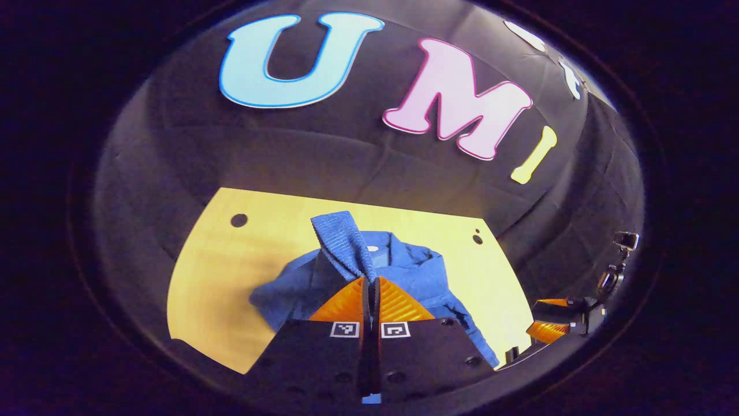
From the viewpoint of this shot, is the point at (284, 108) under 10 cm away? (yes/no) No.
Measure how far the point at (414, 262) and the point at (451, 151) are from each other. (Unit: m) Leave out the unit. 0.355
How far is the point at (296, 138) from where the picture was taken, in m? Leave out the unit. 0.361
